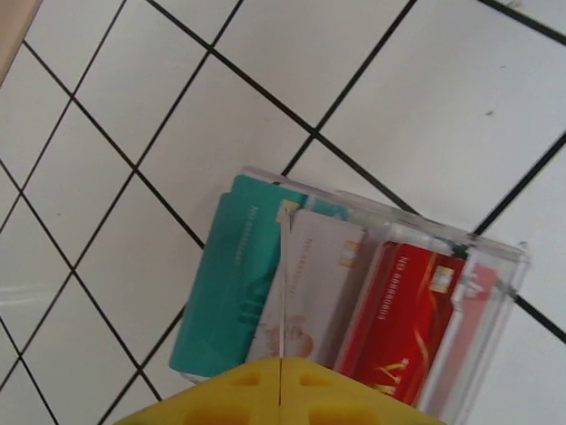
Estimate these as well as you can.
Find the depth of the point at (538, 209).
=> The camera is 19.4 centimetres from the point at (538, 209).
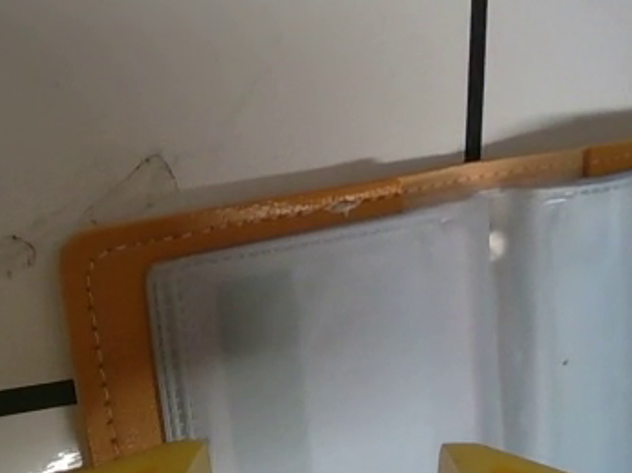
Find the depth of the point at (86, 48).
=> The camera is 10.1 centimetres from the point at (86, 48).
